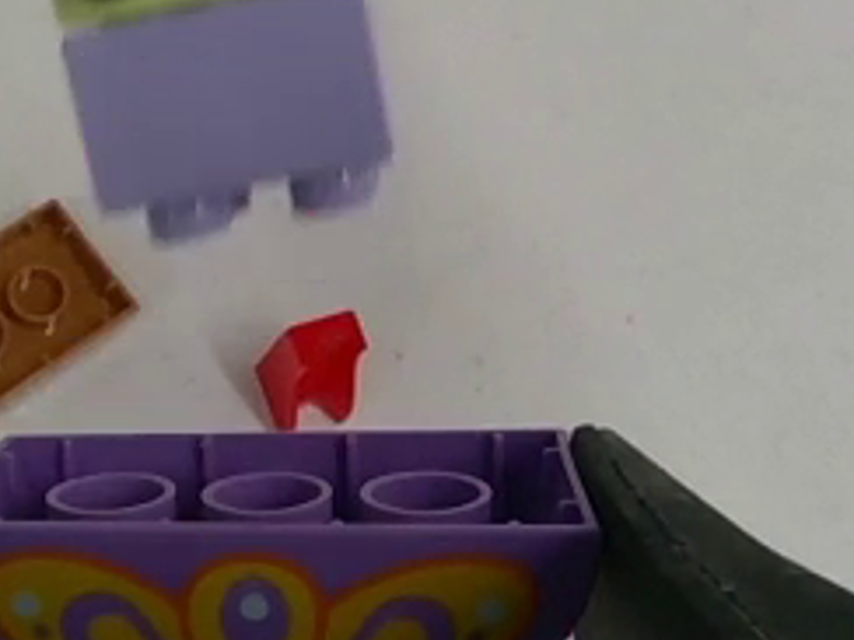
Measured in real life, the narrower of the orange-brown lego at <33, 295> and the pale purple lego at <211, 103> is the pale purple lego.
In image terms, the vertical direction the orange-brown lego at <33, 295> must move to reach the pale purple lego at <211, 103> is up.
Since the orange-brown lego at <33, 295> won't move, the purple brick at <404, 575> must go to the left in the image to meet it.
